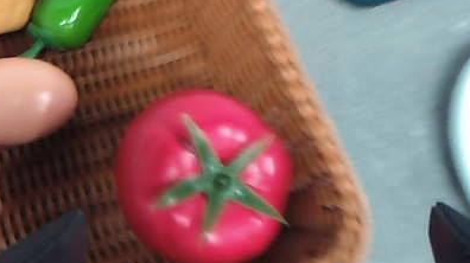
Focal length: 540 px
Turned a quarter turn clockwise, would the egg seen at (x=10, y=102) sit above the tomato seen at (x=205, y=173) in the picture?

yes

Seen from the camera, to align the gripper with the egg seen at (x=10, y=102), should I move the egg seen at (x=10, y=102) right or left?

right

